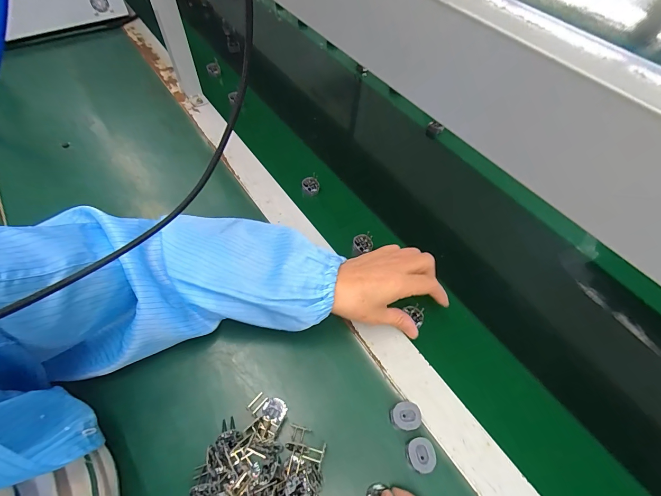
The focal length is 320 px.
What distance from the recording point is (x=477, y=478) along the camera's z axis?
1.000 feet

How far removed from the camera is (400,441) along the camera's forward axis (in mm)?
317

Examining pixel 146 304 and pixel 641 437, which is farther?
pixel 641 437

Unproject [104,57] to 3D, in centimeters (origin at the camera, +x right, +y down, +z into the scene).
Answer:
(-52.6, -44.3, 73.8)

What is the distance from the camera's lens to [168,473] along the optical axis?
12.36 inches

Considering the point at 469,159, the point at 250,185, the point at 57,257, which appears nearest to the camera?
the point at 57,257

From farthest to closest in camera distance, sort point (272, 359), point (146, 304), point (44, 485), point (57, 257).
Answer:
point (272, 359) → point (146, 304) → point (57, 257) → point (44, 485)

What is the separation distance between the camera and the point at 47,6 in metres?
0.690

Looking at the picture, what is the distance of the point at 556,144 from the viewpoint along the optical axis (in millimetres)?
646

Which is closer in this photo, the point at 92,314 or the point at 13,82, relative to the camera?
the point at 92,314

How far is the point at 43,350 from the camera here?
259 mm

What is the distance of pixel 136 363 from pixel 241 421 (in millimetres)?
131

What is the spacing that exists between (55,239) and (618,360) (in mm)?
951

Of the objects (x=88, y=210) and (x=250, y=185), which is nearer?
(x=88, y=210)

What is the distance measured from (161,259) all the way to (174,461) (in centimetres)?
20.4

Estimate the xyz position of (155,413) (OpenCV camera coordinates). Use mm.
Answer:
(-183, 173, 332)

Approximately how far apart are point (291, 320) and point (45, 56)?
2.901ft

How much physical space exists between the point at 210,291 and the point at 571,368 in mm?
811

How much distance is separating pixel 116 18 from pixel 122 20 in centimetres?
1.3

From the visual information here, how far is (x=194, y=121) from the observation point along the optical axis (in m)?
0.571

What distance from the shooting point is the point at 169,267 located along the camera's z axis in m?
0.323

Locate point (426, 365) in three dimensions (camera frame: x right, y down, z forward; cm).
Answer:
(10.9, 13.4, 36.1)

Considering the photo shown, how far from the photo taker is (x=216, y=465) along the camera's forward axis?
0.296m
